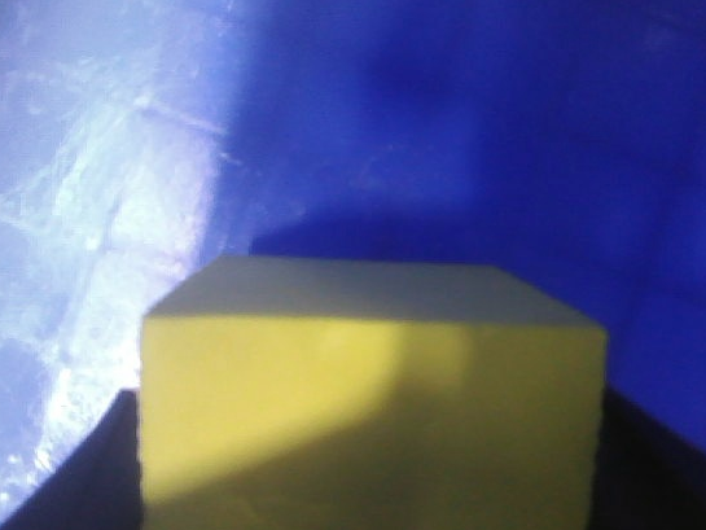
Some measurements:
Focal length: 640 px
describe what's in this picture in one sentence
a yellow block sits close to the camera between dark gripper fingers, over a shiny blue surface with bright glare on the left.

Next: depth of the point at (685,297) minus depth of the point at (416,350). (Unit: cm)
~6.2 centimeters

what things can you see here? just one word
block

Depth reading at the yellow foam block @ (368,420)? (Unit: cm)
~7.7 centimeters

distance camera the point at (152,442)
(Unit: cm)
~7.7 centimeters

